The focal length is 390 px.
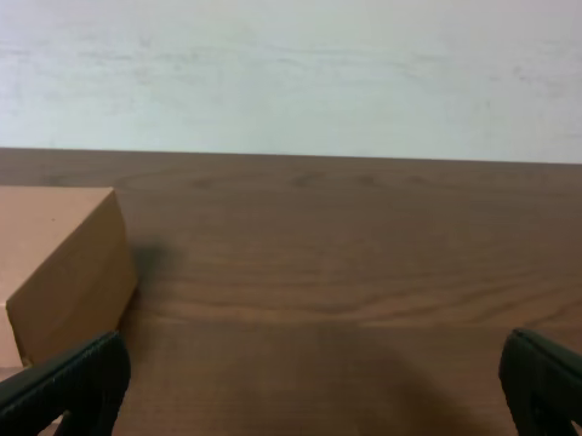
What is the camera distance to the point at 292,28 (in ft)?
1.726

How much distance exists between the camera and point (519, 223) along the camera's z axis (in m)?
0.459

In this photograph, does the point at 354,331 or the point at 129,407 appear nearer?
the point at 129,407

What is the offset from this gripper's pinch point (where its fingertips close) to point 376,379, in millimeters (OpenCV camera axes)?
(57, 82, 186)

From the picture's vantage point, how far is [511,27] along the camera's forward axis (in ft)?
1.679

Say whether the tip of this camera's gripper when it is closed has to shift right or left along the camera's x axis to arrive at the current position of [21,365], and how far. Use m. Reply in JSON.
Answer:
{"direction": "left", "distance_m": 0.144}

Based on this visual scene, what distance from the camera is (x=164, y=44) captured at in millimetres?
542

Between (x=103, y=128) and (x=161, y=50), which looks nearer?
(x=161, y=50)

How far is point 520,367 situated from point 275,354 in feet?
0.771

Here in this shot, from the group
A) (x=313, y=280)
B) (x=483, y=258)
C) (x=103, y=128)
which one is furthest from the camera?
(x=103, y=128)

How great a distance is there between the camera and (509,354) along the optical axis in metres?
0.090

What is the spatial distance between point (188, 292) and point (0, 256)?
15.3 centimetres

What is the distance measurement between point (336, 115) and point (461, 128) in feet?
0.635

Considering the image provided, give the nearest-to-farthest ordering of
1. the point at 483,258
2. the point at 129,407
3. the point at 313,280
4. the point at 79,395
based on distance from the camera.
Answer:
the point at 79,395
the point at 129,407
the point at 313,280
the point at 483,258

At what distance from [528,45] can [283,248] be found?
0.446 metres

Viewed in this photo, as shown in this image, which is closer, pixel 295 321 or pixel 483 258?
pixel 295 321

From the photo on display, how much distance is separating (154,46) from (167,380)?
1.473ft

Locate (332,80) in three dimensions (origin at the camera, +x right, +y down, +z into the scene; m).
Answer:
(0.061, -0.197, 0.559)

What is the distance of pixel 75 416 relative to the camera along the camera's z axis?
0.276 ft

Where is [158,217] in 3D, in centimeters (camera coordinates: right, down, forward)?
(-15.3, -0.1, 46.4)

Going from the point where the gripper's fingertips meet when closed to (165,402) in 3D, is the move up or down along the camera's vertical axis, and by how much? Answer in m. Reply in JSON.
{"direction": "down", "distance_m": 0.089}

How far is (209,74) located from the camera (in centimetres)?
56.2

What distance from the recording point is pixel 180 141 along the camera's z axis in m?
0.617

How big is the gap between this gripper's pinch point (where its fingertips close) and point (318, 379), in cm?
20.4

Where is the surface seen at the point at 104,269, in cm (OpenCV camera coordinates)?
(-13.7, 3.8, 29.8)

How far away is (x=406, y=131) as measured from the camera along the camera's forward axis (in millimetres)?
594

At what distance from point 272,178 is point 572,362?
49.4 cm
